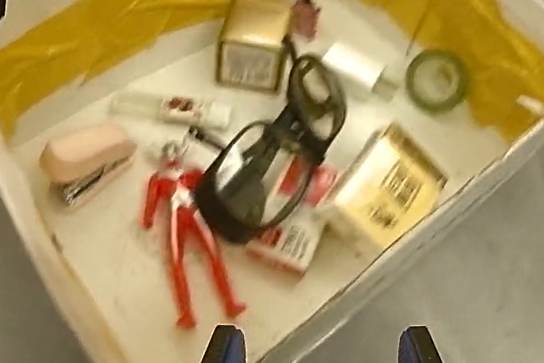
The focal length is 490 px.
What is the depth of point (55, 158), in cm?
23.8
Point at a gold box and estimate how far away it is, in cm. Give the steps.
Pixel: (252, 47)
Opposite edges: (220, 33), (284, 42)
Size in the image = √((284 − 220)² + (42 − 33)²) = 65 px
Actual size ≈ 4.2 cm
Depth = focal length × actual size / size in the image = 490 × 4.2 / 65 = 31.7 cm
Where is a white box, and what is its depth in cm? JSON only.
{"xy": [543, 128], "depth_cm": 21.0}
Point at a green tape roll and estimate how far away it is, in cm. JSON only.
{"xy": [433, 79], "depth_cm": 34.7}
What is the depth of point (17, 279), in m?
0.24
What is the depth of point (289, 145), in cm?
28.8
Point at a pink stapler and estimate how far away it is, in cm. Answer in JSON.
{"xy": [90, 164], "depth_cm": 25.5}
